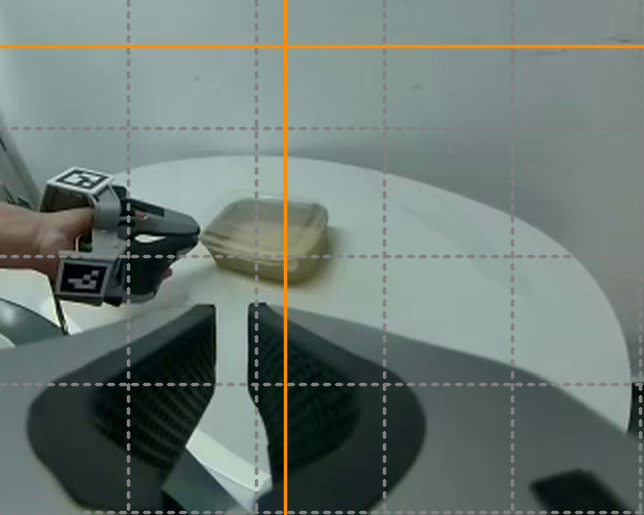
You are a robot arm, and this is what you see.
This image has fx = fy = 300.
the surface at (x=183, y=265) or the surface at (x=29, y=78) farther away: The surface at (x=29, y=78)
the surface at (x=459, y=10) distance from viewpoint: 35.4 centimeters
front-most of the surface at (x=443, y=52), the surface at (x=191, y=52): The surface at (x=443, y=52)
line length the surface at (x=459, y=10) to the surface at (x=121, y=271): 57.2 centimeters
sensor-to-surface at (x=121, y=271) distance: 28.6 centimeters
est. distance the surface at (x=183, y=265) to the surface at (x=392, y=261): 28.4 centimeters
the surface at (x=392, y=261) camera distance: 38.4 centimeters
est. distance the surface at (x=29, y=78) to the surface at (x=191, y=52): 128.6 centimeters
